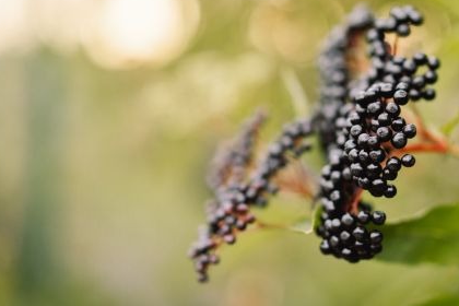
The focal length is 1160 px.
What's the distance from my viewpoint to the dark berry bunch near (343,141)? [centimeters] Somewhere near 43.8 centimeters.
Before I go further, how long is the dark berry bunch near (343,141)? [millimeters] Best guess, 135 millimeters.
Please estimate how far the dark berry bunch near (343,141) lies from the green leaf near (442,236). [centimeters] I'd say 8.4 centimeters.
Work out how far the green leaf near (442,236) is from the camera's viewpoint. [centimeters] 49.7 centimeters or so.
